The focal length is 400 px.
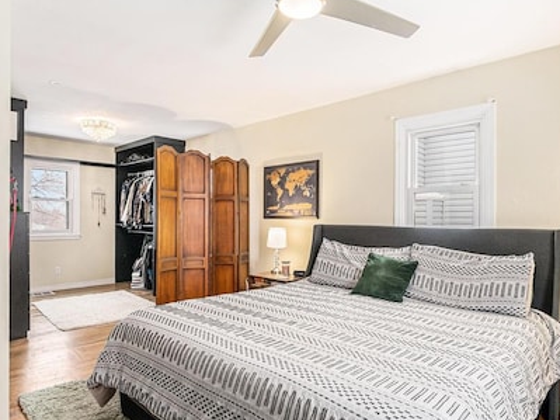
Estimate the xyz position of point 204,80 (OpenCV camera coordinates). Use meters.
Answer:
(-0.70, -1.20, 3.71)

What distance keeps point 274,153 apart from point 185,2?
2.81 m

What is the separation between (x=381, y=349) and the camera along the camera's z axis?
1766 mm

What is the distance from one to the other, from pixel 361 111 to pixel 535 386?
2.95m

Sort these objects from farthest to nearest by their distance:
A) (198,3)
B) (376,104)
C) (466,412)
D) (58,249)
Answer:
1. (58,249)
2. (376,104)
3. (198,3)
4. (466,412)

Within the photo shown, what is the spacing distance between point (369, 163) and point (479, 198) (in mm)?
1111

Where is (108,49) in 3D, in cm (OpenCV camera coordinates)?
(-128, -120, 302)

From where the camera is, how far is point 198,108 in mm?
4686

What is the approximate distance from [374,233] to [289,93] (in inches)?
65.8

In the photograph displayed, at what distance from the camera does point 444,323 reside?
7.21ft

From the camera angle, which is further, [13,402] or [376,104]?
[376,104]

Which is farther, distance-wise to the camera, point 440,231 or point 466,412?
point 440,231

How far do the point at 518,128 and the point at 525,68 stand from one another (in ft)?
1.49

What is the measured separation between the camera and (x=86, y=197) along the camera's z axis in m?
6.81

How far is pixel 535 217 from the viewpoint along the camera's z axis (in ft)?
9.62

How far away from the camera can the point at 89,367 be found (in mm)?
3336

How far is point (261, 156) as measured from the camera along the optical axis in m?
5.25

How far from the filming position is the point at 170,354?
6.40ft

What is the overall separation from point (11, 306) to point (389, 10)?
164 inches

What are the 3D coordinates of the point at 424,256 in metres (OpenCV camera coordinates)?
(1.10, 0.35, 2.99)

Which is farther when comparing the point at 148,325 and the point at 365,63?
the point at 365,63

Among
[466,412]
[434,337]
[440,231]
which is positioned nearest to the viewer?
[466,412]

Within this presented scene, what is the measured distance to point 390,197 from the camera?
3.80 meters
